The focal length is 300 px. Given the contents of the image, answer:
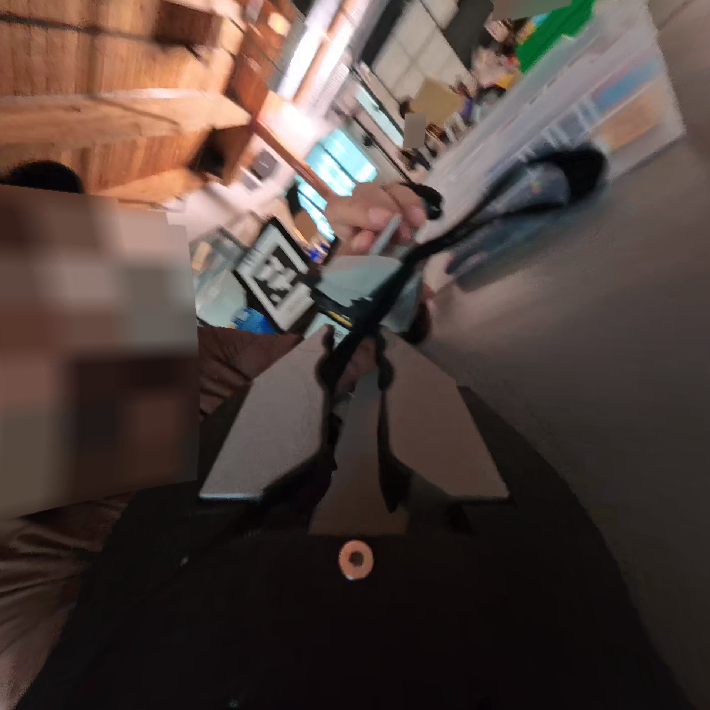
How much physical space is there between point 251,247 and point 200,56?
13.585 feet

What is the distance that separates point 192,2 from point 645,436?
13.897 feet

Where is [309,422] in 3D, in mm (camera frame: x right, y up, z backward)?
(-12, -18, -81)

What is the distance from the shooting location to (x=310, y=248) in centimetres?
266.7

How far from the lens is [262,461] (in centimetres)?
7.1

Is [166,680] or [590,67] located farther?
[590,67]

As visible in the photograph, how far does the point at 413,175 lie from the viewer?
4.961m

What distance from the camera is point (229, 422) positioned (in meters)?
0.081

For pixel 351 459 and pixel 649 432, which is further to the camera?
pixel 351 459

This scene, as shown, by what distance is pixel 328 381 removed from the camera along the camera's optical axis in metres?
0.104

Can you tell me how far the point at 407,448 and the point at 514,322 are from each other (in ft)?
0.721

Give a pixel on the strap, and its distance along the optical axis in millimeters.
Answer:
(388,292), 138 millimeters

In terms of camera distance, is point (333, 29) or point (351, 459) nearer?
point (351, 459)

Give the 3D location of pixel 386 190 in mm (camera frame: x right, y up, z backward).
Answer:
(22, 115, -209)

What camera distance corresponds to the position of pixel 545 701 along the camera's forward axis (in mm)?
37

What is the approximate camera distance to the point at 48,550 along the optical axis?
11.44 inches

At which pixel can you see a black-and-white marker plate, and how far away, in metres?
(277,280), 0.936 metres

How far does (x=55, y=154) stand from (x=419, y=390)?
14.137ft

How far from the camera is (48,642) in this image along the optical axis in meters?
0.256
